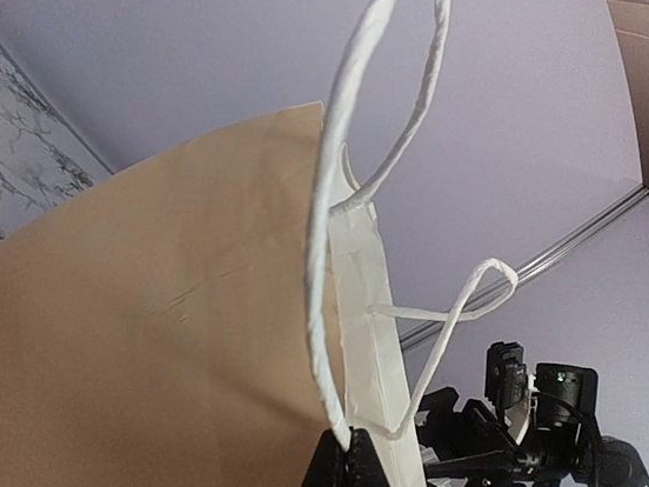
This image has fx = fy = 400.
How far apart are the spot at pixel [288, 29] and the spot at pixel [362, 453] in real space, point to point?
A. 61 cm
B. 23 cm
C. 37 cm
A
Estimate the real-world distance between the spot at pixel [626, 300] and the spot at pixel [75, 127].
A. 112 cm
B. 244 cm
A
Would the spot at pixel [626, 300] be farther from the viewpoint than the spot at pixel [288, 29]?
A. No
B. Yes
B
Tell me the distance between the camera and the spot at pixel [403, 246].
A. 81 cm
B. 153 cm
A
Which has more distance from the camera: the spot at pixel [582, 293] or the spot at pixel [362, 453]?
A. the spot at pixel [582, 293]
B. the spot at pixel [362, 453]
A
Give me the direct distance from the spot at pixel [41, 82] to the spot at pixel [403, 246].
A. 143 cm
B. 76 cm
B
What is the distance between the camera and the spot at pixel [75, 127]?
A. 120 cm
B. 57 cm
B
